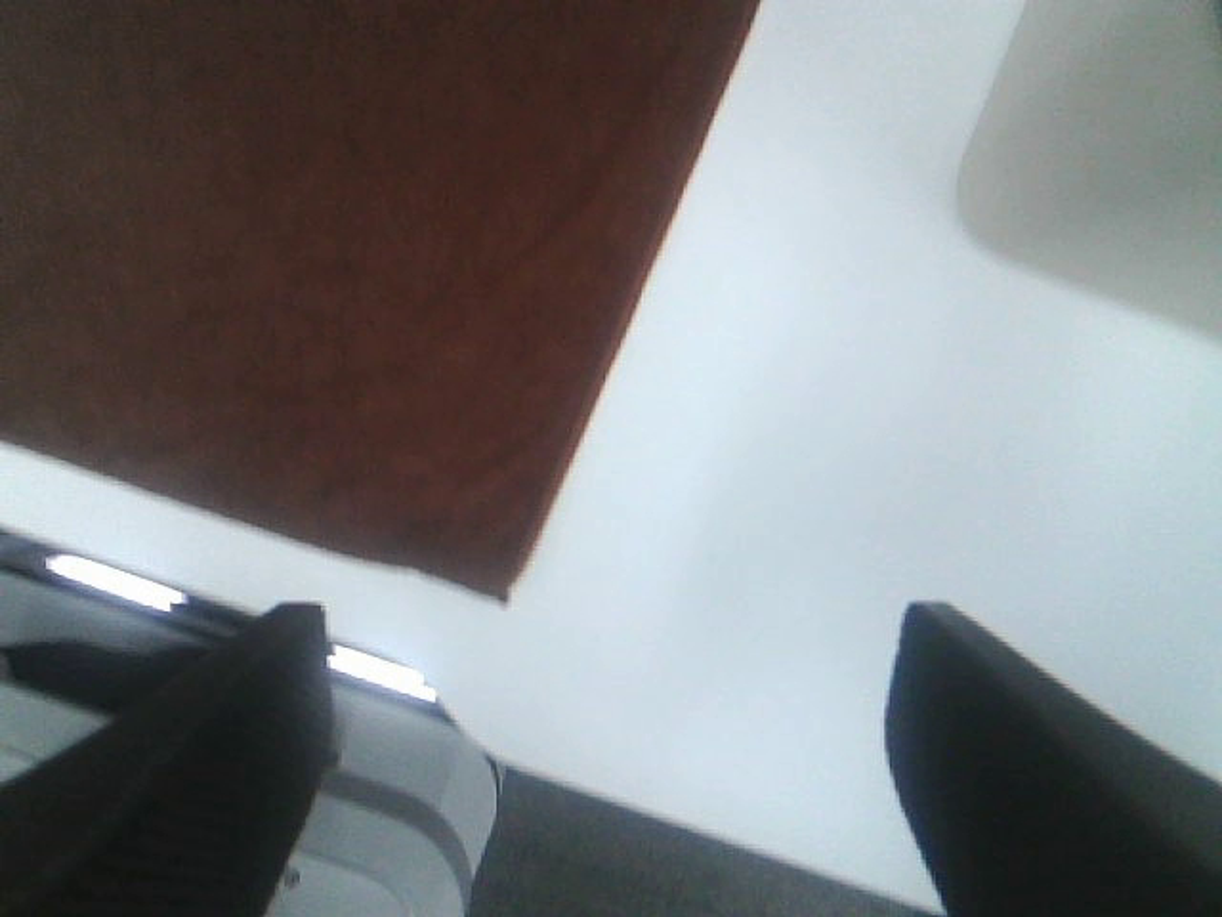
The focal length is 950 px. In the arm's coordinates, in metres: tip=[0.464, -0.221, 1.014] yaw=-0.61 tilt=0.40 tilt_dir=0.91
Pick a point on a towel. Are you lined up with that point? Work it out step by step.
Towel: at (323, 251)
Spot straight below the gripper: (578, 526)
Gap right in the image ≈ -0.104 m
Gap up in the image ≈ 0.110 m
Image right, in the arm's axes = (cos(yaw), sin(yaw)) = (cos(-0.61), sin(-0.61)) = (0.820, -0.573)
Image up, in the arm's axes = (-sin(yaw), cos(yaw)) = (0.573, 0.820)
Move = gap right · image right + gap up · image up = -0.104 · (0.820, -0.573) + 0.110 · (0.573, 0.820) = (-0.022, 0.150) m
New position = tip + move = (0.464, -0.221) + (-0.022, 0.150) = (0.442, -0.071) m
Distance to move = √((-0.022)² + 0.150²) = 0.152 m
Lined up (within 0.02 m)? 0.152 ≥ 0.02, so no
